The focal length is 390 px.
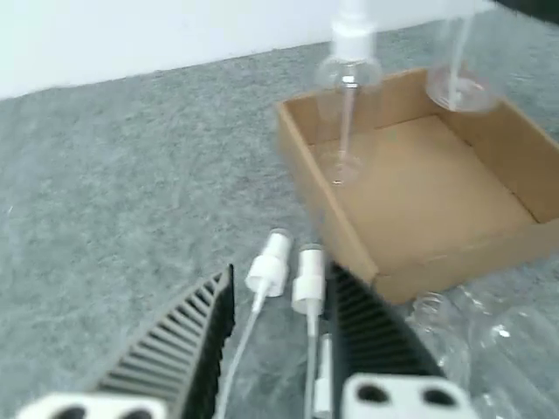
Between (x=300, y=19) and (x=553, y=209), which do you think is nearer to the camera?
(x=553, y=209)

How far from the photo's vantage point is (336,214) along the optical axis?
20.7 centimetres

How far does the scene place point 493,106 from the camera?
25.3cm

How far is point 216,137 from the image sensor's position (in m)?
0.30

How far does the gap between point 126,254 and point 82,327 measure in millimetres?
49

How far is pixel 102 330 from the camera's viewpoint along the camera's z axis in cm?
22.3

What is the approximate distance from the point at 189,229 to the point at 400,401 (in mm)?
204

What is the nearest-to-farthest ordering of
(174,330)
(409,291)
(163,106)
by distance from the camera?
(174,330) → (409,291) → (163,106)

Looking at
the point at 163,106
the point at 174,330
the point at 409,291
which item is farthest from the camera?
the point at 163,106

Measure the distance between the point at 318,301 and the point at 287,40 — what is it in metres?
0.28

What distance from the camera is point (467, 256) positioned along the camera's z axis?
0.20m

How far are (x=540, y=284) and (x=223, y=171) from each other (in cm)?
20.9

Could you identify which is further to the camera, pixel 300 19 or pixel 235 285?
pixel 300 19

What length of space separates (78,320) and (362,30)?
0.22m

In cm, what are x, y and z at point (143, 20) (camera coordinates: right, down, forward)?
(-12.1, -17.2, 35.5)

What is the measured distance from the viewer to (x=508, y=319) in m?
0.21

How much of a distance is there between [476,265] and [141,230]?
20.3cm

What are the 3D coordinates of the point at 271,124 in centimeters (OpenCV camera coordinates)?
(-0.6, -6.8, 30.4)

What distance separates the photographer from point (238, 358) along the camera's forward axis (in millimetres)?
211

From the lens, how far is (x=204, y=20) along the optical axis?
0.37m

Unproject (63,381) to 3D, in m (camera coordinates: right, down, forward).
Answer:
(-0.114, 0.090, 0.209)

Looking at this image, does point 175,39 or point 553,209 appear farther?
point 175,39

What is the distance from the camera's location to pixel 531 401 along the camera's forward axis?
19.4 centimetres
